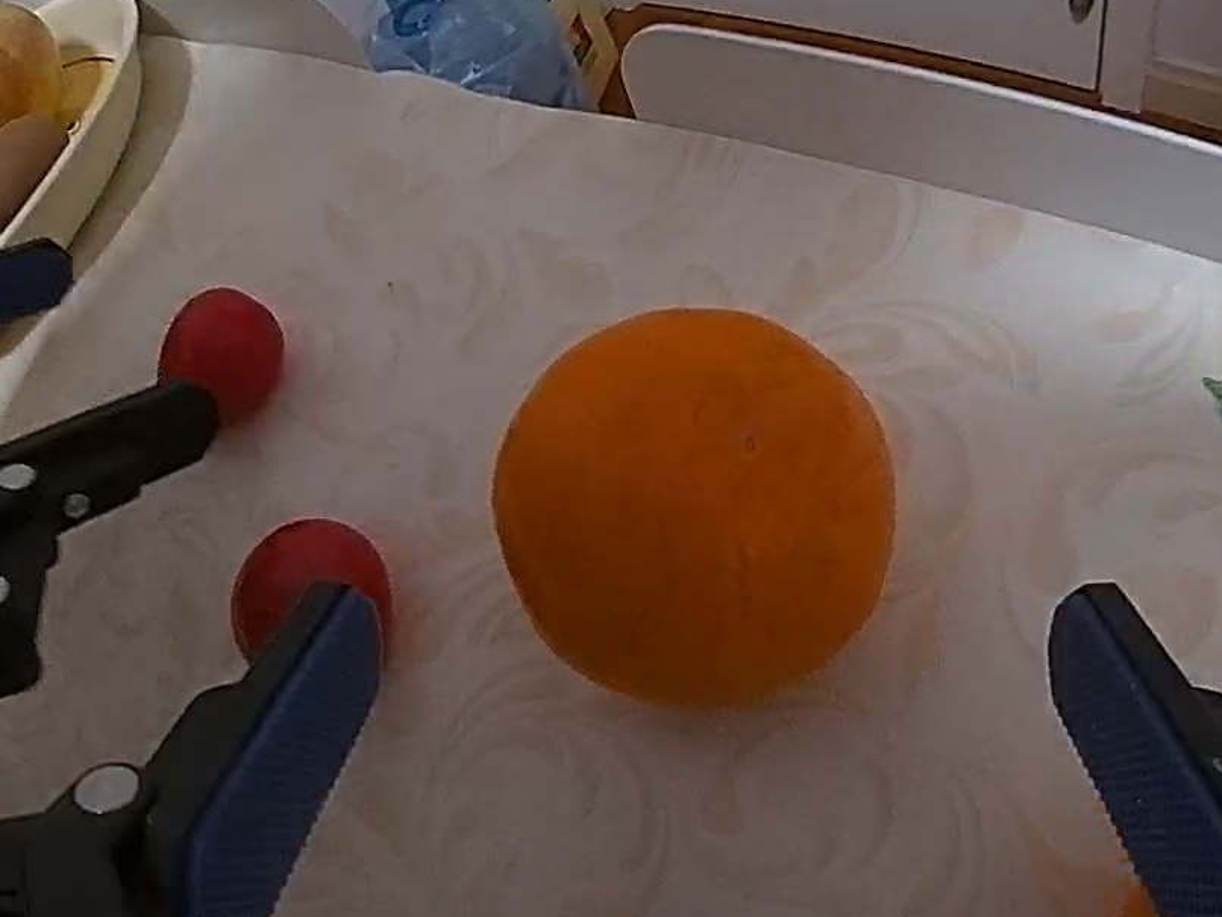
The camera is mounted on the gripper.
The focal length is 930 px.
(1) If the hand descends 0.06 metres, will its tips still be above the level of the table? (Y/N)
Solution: N
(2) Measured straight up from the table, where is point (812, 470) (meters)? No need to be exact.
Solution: 0.04 metres
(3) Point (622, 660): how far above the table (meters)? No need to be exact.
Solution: 0.03 metres
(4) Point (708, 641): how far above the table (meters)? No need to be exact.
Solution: 0.03 metres
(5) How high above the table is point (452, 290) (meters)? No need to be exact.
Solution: 0.00 metres
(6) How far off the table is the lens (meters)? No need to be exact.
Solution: 0.15 metres
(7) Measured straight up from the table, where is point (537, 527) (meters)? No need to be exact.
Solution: 0.04 metres
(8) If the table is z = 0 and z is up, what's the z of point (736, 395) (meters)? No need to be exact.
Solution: 0.05 metres
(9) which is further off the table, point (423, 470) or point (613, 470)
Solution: point (613, 470)
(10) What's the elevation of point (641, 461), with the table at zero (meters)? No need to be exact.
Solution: 0.05 metres
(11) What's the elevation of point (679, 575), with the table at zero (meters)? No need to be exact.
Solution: 0.04 metres
